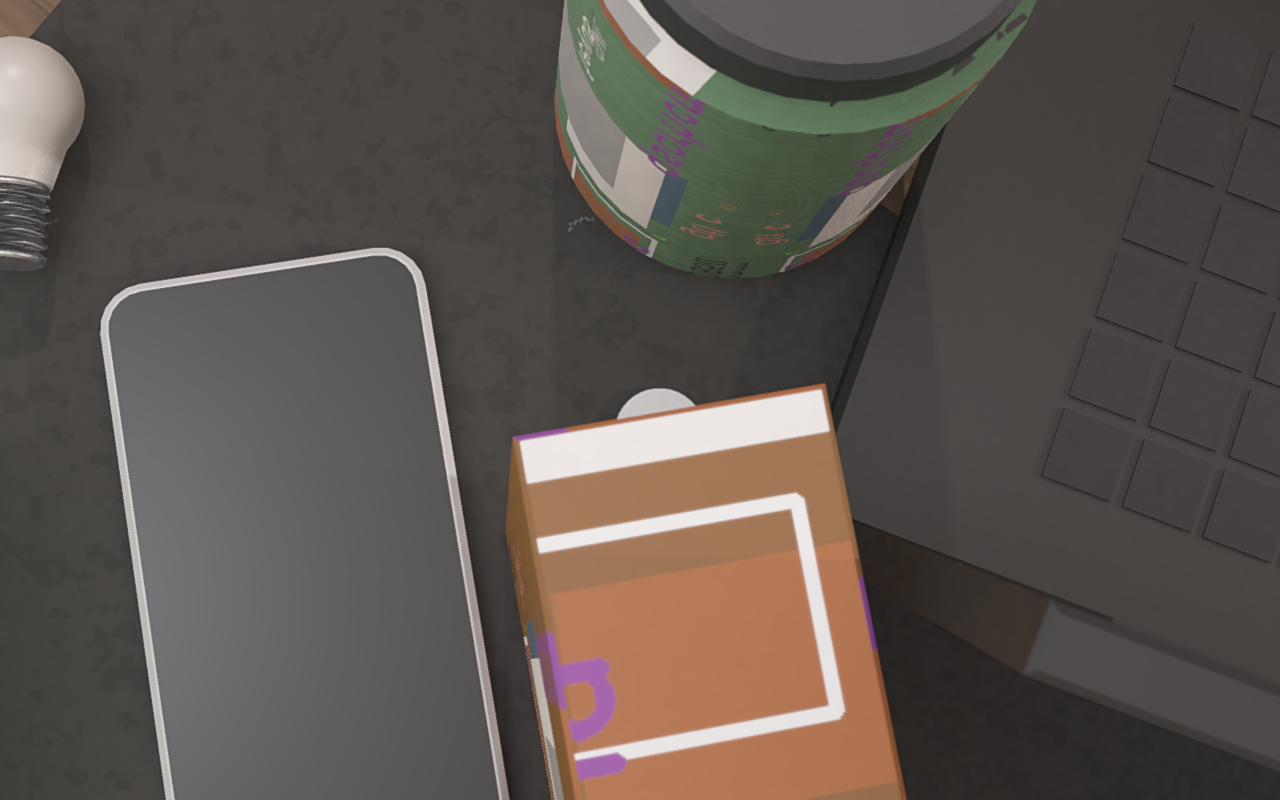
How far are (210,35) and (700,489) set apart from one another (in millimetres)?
233

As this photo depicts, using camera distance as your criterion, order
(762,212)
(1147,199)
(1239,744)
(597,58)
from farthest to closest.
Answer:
1. (1147,199)
2. (762,212)
3. (597,58)
4. (1239,744)

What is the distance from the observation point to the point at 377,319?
40.6 centimetres

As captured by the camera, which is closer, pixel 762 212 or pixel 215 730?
pixel 762 212

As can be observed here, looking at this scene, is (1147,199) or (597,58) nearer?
(597,58)

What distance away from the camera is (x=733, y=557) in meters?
0.233

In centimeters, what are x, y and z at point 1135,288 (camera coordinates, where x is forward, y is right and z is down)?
(41.6, 11.0, -2.5)

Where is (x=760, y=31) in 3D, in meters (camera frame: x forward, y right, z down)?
(0.282, 0.018, -0.056)

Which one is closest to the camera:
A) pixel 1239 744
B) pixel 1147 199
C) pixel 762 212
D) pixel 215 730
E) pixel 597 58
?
pixel 1239 744

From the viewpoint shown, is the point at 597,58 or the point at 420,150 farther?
the point at 420,150

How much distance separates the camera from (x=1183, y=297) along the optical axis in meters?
0.417

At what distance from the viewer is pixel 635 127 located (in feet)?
1.106

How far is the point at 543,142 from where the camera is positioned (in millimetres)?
423

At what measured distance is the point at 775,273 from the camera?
1.388ft

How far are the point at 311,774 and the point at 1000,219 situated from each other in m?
0.192

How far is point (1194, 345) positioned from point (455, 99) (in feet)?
0.572

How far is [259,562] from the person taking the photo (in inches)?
15.65

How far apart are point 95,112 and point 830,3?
200mm

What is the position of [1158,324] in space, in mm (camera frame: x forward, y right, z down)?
(415, 115, -17)

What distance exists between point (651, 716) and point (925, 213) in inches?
8.32

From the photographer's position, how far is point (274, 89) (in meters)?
0.420

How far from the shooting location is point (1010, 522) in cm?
40.7

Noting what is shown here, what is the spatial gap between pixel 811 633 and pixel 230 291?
0.211 meters
